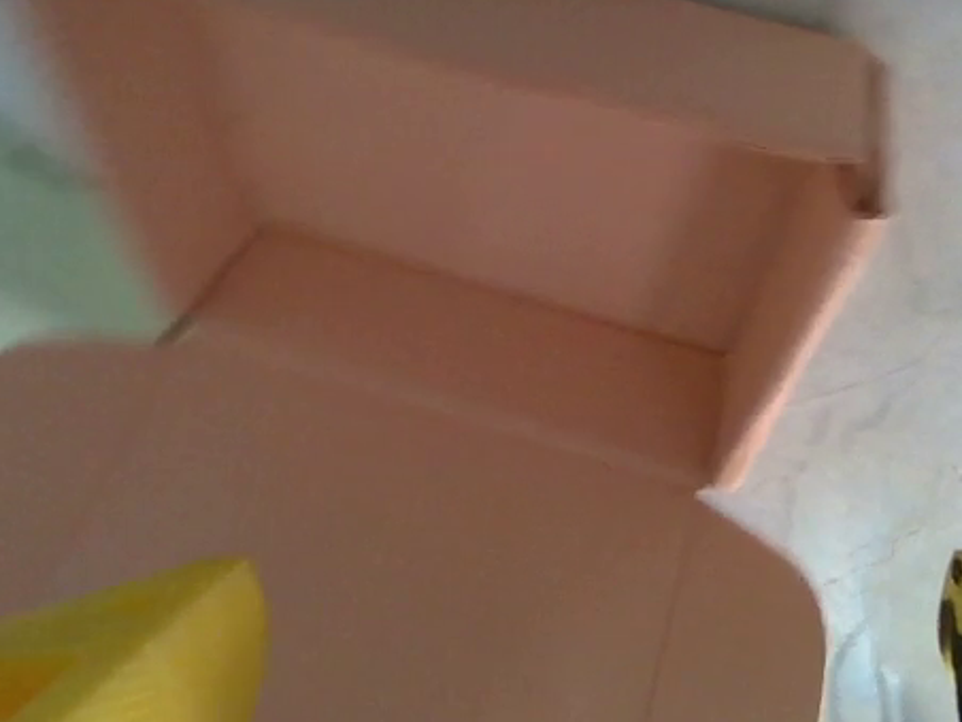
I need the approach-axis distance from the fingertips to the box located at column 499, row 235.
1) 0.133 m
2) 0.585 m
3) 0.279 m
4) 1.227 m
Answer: 1) 0.133 m
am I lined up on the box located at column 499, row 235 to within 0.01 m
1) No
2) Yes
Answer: 1) No
